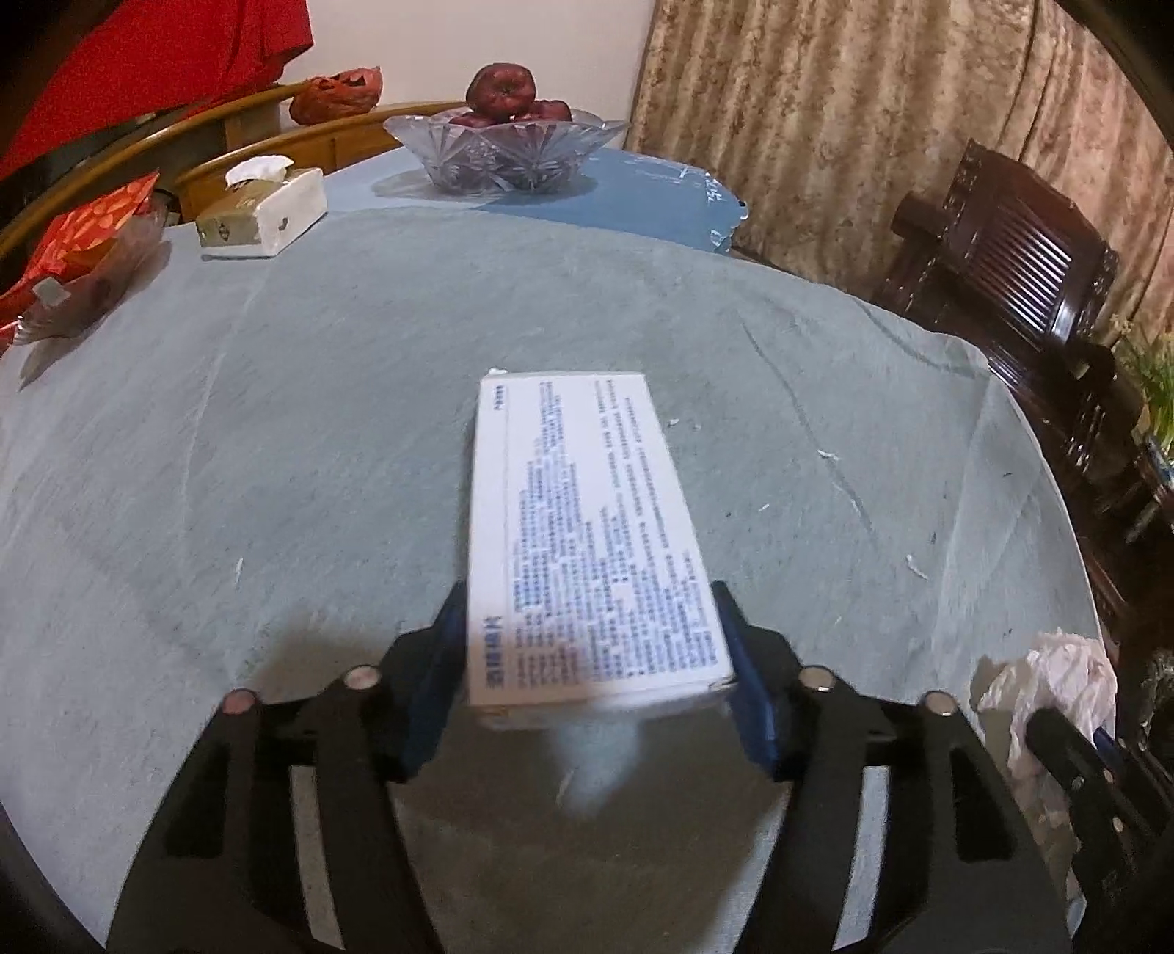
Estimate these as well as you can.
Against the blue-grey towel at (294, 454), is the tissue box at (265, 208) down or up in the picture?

up

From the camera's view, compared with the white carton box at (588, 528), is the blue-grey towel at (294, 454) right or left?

left

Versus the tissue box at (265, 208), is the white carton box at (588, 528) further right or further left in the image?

right

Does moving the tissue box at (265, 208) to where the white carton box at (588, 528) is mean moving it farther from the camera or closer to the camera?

closer

